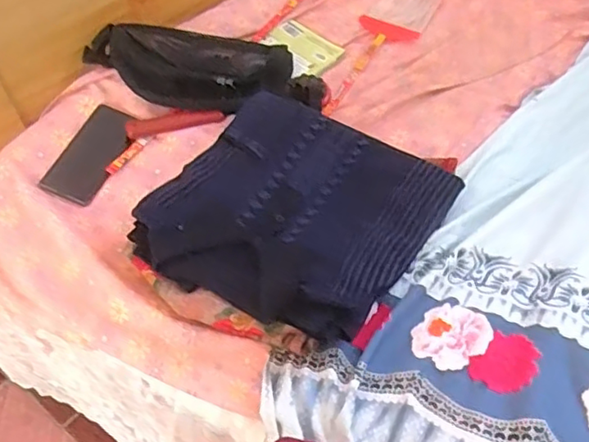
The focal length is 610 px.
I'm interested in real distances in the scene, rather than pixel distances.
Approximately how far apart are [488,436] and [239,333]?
27.9 centimetres

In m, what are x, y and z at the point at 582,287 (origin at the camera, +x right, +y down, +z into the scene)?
(0.322, 0.074, 0.678)

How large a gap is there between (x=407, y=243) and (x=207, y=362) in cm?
27.9

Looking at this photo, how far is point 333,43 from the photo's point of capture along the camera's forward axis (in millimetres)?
1048

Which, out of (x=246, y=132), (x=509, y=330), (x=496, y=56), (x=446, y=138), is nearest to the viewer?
(x=509, y=330)

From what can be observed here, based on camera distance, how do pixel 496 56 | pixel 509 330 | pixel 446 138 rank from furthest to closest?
pixel 496 56 > pixel 446 138 > pixel 509 330

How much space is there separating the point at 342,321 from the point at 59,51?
1.878ft

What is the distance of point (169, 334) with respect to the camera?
70.8cm

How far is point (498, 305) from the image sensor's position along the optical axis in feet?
2.26

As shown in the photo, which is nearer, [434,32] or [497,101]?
[497,101]

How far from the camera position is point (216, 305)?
0.69 metres

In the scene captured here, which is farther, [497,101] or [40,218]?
[497,101]

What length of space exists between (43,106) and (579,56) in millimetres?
877

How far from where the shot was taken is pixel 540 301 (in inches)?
26.61

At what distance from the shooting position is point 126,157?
2.789 feet

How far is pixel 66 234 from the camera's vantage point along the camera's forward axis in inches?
30.79

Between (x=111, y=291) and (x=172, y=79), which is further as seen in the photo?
(x=172, y=79)

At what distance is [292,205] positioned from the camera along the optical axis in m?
0.78

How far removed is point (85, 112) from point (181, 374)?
0.43 metres

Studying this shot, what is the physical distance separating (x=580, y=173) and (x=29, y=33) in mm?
775

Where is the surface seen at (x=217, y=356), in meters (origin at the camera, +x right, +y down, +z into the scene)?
(-0.087, 0.153, 0.689)

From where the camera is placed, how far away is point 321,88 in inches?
37.14

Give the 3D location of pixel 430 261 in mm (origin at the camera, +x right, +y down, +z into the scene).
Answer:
(167, 49, 747)
